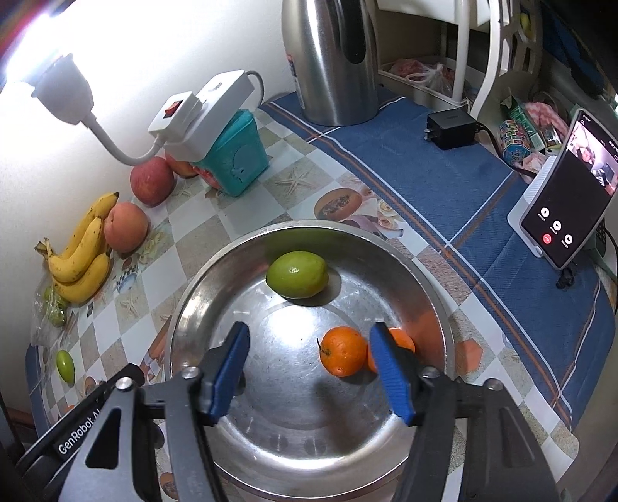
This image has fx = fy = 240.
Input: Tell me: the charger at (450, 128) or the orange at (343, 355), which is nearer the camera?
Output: The orange.
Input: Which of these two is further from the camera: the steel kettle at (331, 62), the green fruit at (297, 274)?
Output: The steel kettle.
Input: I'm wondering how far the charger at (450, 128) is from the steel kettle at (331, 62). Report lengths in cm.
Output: 17.3 cm.
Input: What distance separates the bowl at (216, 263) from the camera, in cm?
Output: 20.4 cm.
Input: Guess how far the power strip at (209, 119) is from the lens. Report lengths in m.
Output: 0.178 m.
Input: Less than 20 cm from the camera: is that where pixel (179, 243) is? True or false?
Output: False.
